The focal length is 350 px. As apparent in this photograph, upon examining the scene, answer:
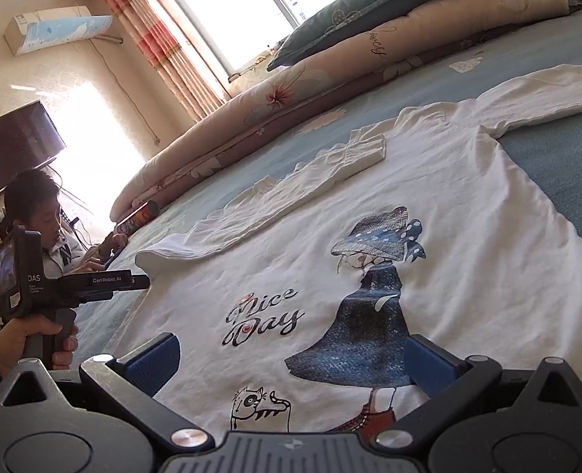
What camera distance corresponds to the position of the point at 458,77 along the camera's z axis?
19.75 inches

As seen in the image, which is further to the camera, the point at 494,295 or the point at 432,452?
the point at 494,295

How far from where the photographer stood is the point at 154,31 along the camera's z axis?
237.4cm

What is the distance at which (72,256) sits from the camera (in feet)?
3.74

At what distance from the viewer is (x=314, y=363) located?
0.17 metres

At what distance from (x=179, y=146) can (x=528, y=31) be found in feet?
3.87

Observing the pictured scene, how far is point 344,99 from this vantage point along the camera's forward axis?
3.120 feet

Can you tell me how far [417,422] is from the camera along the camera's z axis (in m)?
0.06

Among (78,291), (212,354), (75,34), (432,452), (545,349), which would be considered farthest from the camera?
(75,34)

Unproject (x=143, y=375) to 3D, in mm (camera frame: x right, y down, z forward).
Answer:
(-47, 44, 98)

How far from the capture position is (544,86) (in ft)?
0.91

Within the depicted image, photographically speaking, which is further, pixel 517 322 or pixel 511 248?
pixel 511 248

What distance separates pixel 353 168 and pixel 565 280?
28.6cm

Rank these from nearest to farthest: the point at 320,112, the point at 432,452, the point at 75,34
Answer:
the point at 432,452 → the point at 320,112 → the point at 75,34

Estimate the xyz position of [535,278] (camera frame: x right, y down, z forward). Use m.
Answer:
(0.113, 0.017, 0.131)

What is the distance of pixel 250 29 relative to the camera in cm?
246.3

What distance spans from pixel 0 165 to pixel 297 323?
2.06 meters

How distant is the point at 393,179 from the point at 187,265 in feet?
0.93

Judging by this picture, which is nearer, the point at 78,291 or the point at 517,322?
the point at 517,322

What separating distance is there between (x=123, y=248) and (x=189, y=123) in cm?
207.6

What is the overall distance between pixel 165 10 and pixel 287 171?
9.021 feet

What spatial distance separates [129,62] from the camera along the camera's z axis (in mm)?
2644

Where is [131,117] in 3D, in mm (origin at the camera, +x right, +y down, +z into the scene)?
(-1302, -994, 2540)
